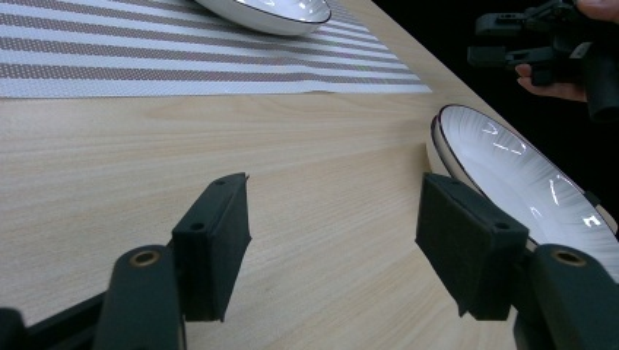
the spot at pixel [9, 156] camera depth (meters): 0.127
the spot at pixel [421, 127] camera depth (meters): 0.330
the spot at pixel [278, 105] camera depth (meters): 0.237
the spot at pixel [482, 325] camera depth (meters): 0.186
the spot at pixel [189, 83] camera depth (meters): 0.207
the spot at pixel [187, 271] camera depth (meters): 0.069
